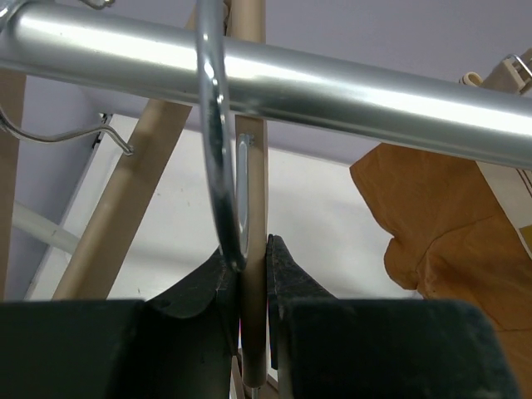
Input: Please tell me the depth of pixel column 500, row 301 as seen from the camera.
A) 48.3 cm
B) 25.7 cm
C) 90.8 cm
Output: B
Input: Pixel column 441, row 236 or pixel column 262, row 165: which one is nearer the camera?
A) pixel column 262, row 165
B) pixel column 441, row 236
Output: A
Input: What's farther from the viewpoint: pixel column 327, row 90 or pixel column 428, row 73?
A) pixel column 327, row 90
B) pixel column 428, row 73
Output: B
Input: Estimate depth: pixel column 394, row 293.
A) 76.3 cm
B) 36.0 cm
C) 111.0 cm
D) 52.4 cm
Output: D
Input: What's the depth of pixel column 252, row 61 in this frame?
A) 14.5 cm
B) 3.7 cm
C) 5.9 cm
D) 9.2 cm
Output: D
